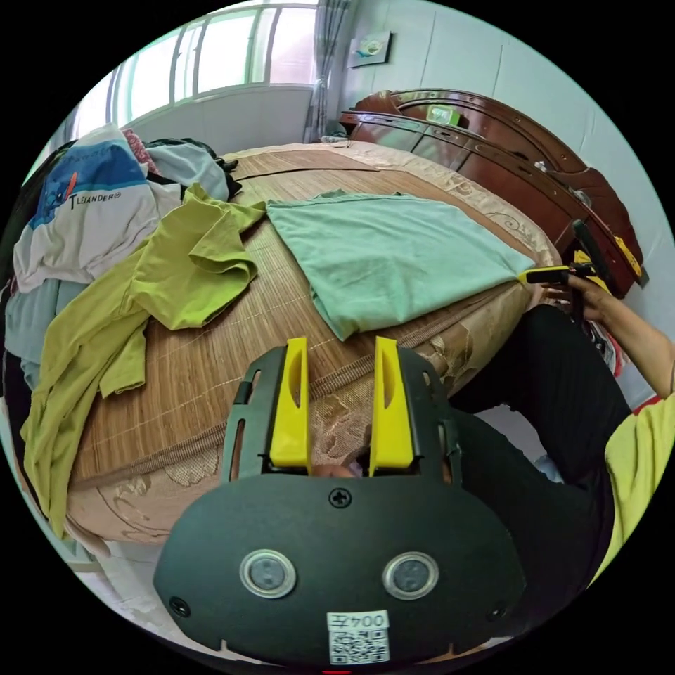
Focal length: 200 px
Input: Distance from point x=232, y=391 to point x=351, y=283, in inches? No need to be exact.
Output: The distance is about 9 inches.
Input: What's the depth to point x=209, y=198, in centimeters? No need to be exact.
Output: I'd estimate 35 centimeters.
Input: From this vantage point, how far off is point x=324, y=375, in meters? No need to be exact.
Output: I'd estimate 0.22 meters.
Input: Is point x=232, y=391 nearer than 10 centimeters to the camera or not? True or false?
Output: False.
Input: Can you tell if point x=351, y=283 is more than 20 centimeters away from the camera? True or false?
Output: True.
